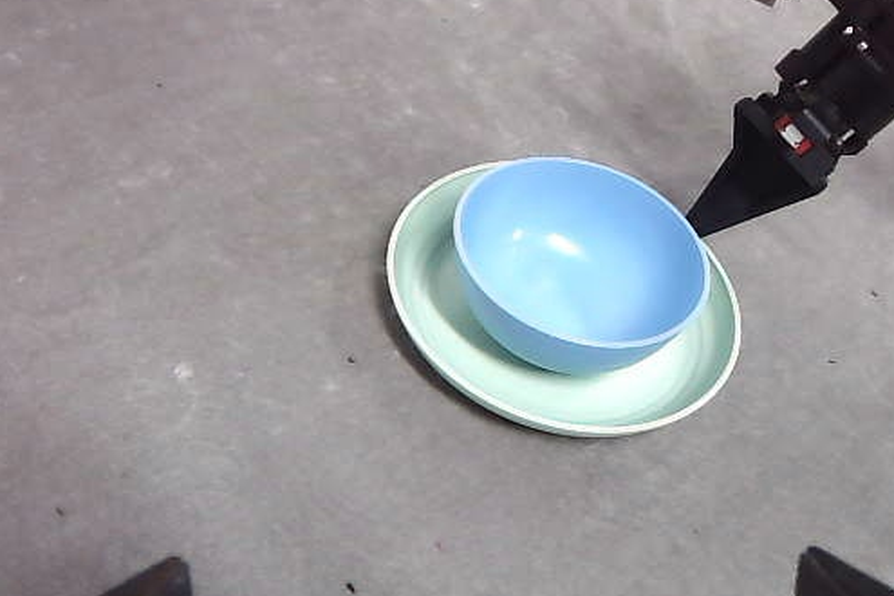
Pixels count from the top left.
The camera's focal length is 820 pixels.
### Can you tell how far the plate @ x=634, y=400 is from the camera?
about 0.432 meters

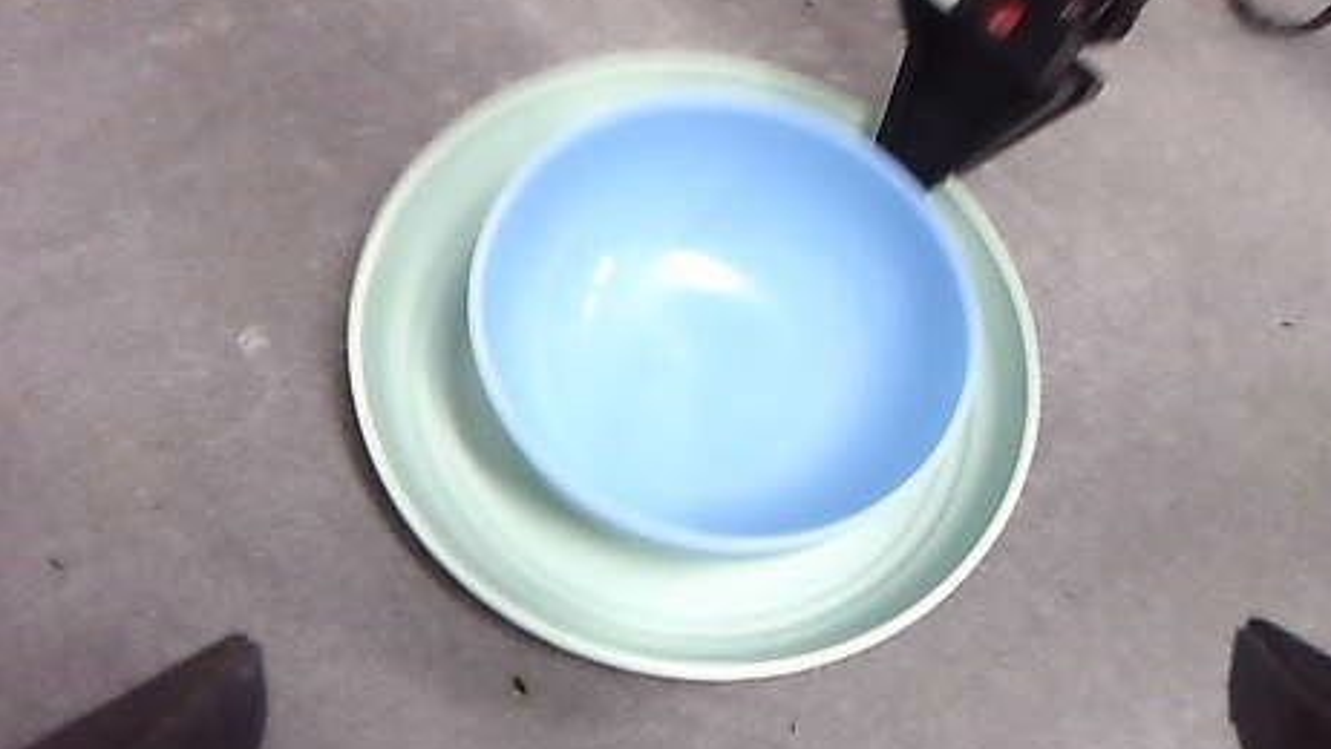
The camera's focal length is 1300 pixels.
### Can you tell how far the blue bowl @ x=721, y=298 is from the camera?
about 0.432 meters

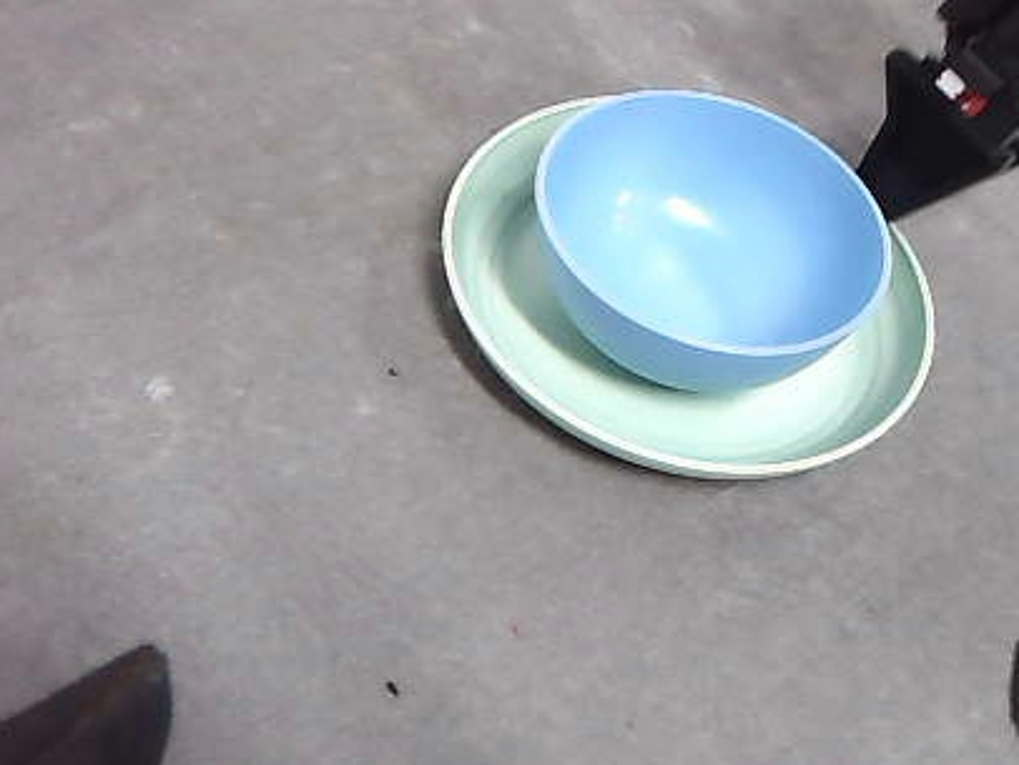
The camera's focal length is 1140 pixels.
### Can you tell how far the plate @ x=786, y=427 is from the camera?
about 0.432 meters

